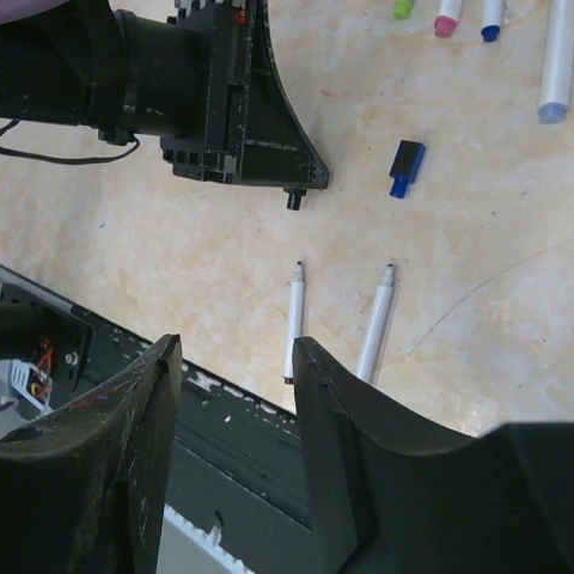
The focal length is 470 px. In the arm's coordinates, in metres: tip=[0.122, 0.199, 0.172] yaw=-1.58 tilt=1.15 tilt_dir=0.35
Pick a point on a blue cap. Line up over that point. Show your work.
Blue cap: at (488, 32)
Going straight down, the gripper lands at: (415, 358)
Offset right in the picture: about 0.056 m
Offset up in the picture: about 0.180 m
Picture right, in the arm's axes = (cos(yaw), sin(yaw)) = (cos(-1.58), sin(-1.58)) = (-0.009, -1.000)
Picture up, in the arm's axes = (-sin(yaw), cos(yaw)) = (1.000, -0.009)
Move = offset right * picture right + offset up * picture up = 0.056 * (-0.009, -1.000) + 0.180 * (1.000, -0.009) = (0.179, -0.058) m
Goal = tip + move = (0.122, 0.199) + (0.179, -0.058) = (0.301, 0.141) m
Distance to move = sqrt(0.179^2 + (-0.058)^2) = 0.188 m
Lined up before moving (within 0.02 m)? 0.188 >= 0.02, so no
